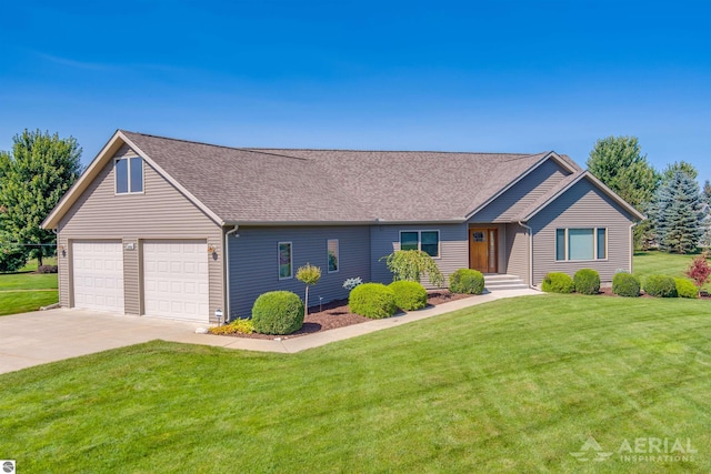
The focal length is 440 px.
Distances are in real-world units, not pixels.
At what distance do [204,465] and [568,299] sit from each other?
44.6ft

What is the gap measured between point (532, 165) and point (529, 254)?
13.1ft

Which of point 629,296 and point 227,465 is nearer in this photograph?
point 227,465

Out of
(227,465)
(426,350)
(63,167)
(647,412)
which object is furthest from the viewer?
(63,167)

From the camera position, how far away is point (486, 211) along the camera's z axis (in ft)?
63.1

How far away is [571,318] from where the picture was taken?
12.5 metres

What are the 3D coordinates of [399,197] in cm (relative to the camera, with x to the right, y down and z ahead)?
(198, -181, 1994)

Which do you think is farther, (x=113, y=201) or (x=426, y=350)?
(x=113, y=201)

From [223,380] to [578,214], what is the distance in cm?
1677

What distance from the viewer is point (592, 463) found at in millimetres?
5320

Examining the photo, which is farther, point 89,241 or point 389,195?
point 389,195

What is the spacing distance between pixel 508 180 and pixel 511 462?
16.2 metres

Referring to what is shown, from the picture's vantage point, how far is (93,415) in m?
6.79

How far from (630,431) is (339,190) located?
596 inches

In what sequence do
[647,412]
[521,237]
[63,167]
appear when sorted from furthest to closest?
[63,167], [521,237], [647,412]

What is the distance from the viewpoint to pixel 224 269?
41.6 feet

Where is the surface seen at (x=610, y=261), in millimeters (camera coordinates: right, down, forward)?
(11341, 1087, 19609)

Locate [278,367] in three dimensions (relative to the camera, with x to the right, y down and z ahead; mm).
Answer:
(-1559, 2646, 8898)

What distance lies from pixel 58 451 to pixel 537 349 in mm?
8845

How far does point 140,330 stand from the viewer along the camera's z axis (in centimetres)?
1255

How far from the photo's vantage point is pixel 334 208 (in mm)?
17172

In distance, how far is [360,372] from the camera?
8.50 m

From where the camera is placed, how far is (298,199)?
53.4ft
